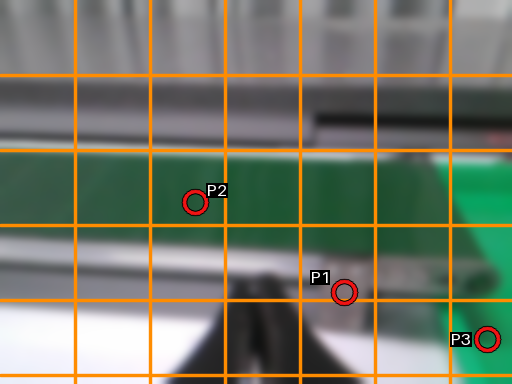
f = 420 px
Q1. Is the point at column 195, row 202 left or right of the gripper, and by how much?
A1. Left 49 millimeters

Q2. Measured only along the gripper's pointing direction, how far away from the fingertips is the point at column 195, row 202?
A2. Around 229 millimeters

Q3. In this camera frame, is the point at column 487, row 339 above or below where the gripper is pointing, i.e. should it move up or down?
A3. Down

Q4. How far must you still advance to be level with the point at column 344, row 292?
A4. Around 154 millimeters

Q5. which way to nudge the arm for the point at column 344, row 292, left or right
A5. Right

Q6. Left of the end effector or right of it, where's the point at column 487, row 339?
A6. Right

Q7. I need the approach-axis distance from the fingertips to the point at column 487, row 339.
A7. Around 147 millimeters

